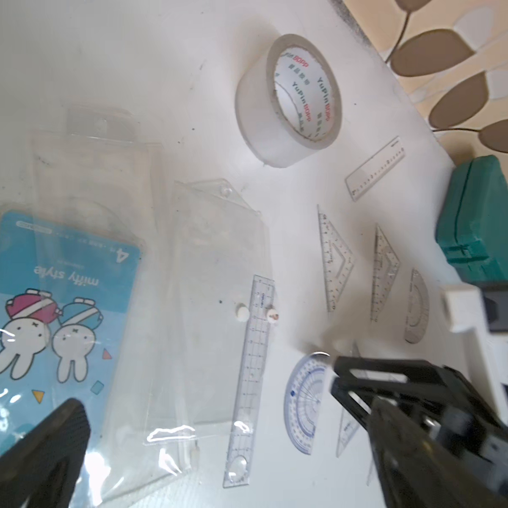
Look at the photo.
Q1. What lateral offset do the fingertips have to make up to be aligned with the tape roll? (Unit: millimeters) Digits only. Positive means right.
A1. 44

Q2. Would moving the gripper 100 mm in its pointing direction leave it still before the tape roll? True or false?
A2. True

